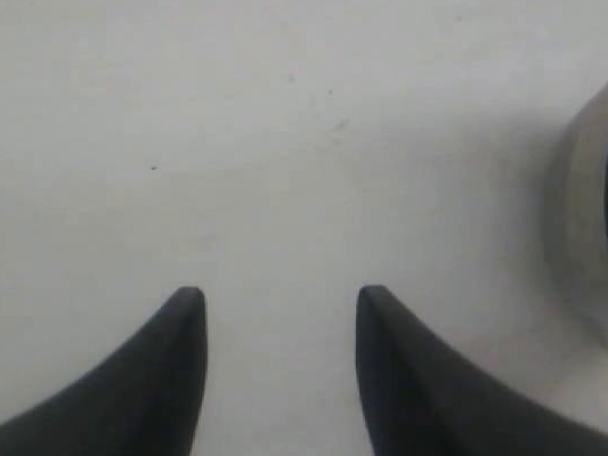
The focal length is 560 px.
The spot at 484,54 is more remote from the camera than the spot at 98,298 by 0.049 metres.
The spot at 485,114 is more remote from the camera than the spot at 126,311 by 0.044 metres.
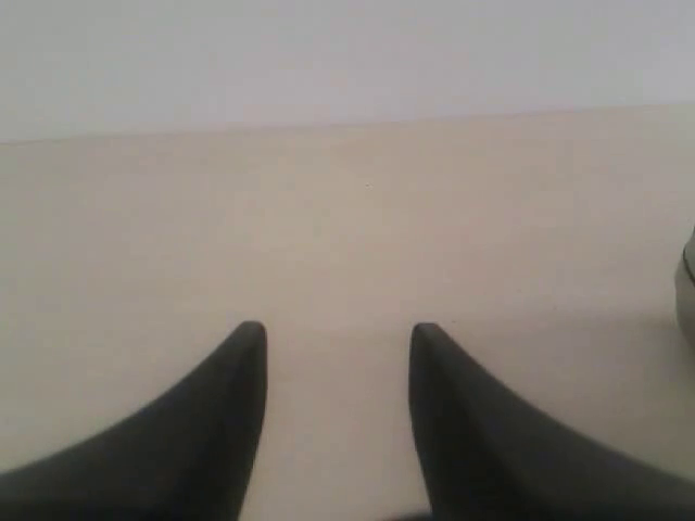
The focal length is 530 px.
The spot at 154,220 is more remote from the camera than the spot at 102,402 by 0.178 metres.
